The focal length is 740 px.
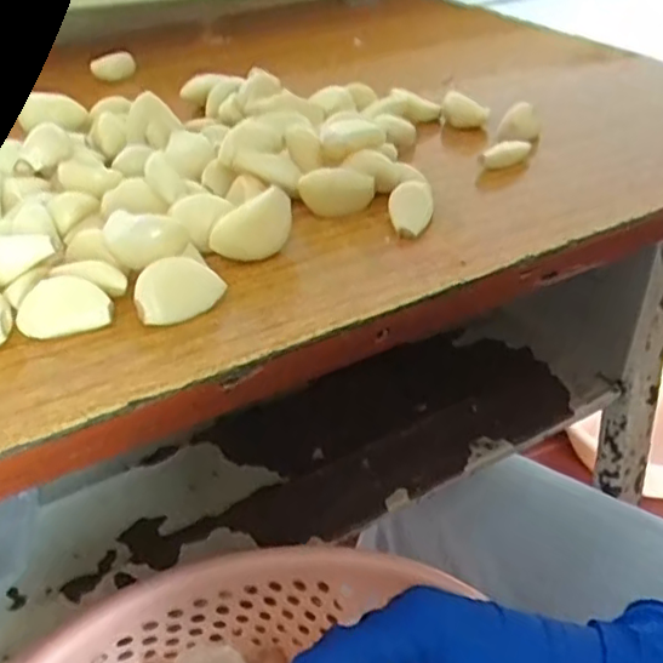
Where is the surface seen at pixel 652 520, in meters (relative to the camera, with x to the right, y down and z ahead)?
(0.175, 0.103, 0.399)

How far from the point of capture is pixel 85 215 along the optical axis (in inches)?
10.25

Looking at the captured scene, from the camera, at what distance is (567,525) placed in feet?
1.314

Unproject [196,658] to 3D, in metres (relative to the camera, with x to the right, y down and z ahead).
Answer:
(-0.060, 0.146, 0.337)

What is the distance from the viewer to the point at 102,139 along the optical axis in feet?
1.027

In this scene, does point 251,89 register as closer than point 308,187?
No

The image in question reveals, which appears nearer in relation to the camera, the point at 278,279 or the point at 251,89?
the point at 278,279

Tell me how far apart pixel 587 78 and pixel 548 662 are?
28.3 cm

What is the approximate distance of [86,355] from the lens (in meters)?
0.211

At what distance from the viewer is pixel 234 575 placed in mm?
324

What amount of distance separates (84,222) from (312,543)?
0.177 metres

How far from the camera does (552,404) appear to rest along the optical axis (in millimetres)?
409

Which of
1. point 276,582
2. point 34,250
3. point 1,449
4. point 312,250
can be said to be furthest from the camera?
point 276,582

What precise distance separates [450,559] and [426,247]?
0.228m

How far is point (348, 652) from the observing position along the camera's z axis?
27.2cm

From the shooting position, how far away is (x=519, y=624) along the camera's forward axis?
28.0cm

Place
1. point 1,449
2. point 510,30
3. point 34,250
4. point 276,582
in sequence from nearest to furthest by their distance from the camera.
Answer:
1. point 1,449
2. point 34,250
3. point 276,582
4. point 510,30

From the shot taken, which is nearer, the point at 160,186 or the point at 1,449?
the point at 1,449

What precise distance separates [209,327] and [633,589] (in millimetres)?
273

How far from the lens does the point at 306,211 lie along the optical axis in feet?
0.887

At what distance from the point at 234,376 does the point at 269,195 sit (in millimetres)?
67

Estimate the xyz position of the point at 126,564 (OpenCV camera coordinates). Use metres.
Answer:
(-0.091, 0.104, 0.337)

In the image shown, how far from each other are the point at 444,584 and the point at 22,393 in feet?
0.695
